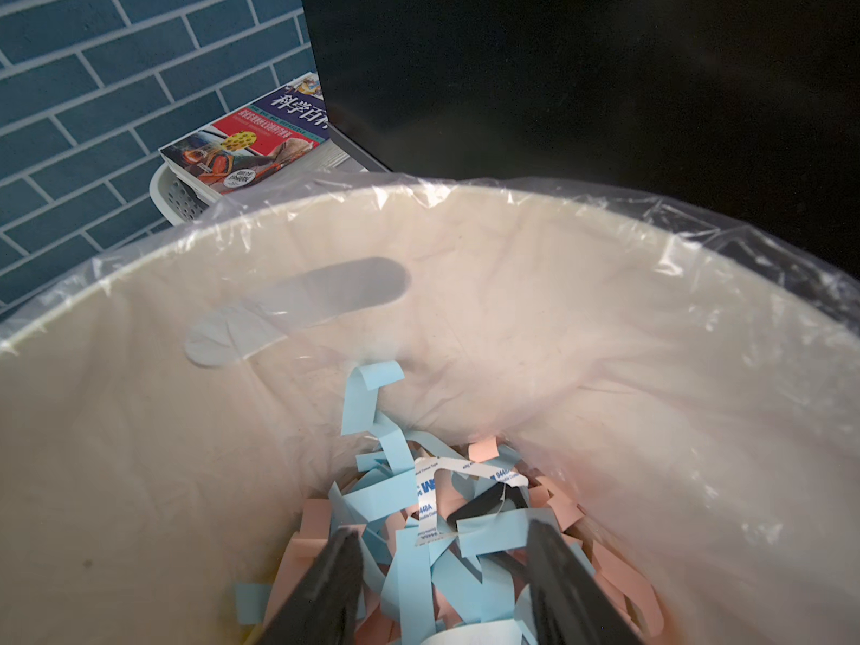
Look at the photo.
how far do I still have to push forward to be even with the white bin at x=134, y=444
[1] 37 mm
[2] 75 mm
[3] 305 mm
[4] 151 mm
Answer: [1] 37 mm
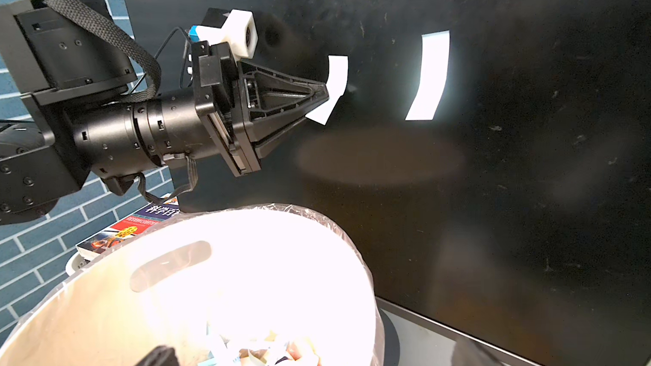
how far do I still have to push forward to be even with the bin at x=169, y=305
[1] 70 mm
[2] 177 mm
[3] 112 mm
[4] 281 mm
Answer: [2] 177 mm
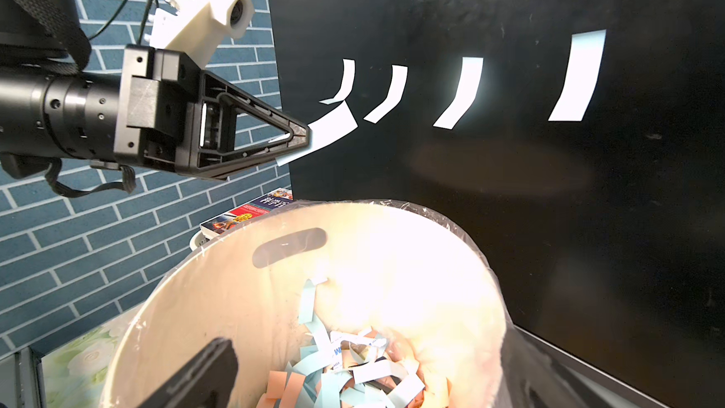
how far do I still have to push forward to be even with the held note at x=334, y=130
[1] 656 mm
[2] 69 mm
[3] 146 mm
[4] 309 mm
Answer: [3] 146 mm
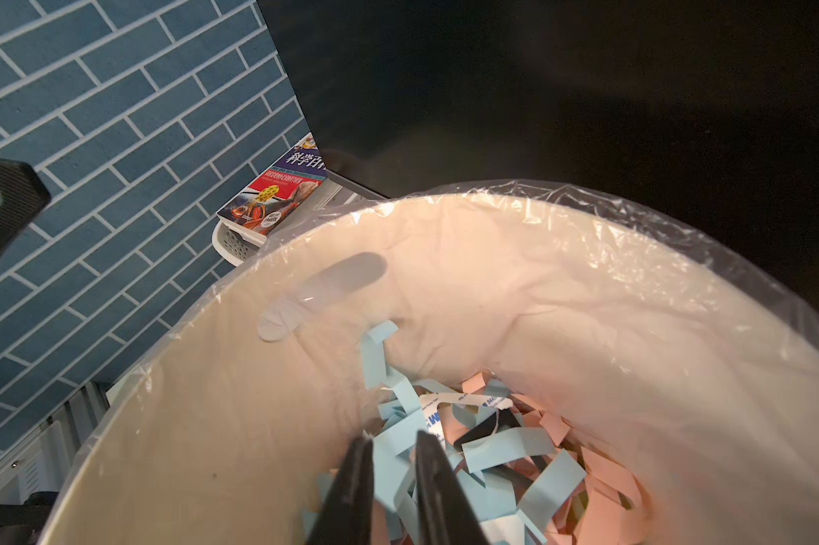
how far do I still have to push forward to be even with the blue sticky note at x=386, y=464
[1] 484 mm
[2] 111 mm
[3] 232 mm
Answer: [2] 111 mm
